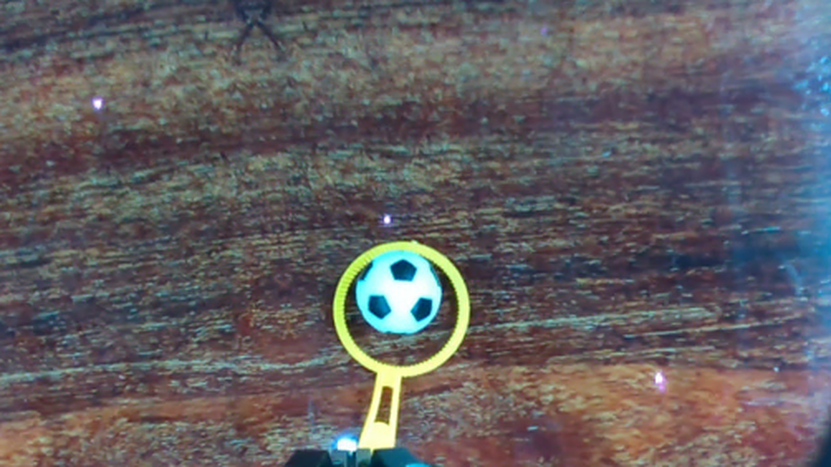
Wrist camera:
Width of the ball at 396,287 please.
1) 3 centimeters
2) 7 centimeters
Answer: 1) 3 centimeters
